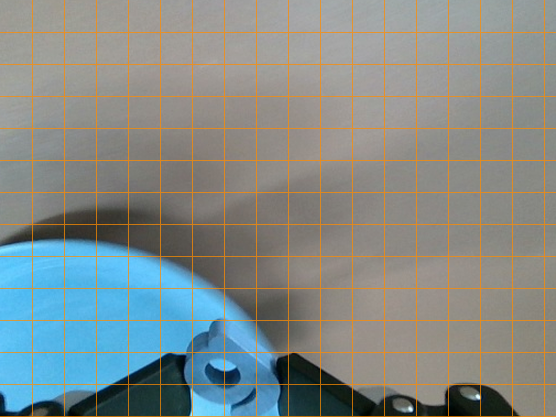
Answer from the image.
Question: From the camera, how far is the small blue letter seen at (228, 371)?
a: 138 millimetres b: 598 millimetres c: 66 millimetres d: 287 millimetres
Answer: a

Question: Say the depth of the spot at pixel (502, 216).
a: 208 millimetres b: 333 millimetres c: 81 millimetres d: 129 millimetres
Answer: a

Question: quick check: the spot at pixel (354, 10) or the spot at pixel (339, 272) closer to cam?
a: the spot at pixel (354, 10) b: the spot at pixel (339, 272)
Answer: a

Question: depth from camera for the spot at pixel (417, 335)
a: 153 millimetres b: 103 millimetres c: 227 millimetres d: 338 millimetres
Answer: c

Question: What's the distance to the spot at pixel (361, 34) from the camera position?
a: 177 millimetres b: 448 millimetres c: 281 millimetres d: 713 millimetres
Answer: a

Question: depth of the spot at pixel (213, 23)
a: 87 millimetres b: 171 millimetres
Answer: b

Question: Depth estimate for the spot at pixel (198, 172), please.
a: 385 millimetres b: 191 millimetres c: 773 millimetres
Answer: b

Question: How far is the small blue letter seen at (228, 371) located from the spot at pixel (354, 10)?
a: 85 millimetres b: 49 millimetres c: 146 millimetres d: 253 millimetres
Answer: c

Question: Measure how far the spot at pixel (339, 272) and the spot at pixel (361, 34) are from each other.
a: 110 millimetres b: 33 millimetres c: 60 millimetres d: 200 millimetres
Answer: a

